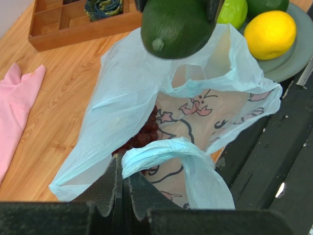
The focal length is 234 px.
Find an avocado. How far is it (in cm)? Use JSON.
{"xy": [174, 27], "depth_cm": 15.1}
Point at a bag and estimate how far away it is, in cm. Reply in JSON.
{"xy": [129, 97], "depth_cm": 25.0}
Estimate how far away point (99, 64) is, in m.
0.553
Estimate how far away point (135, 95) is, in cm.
25.1
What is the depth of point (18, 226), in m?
0.032
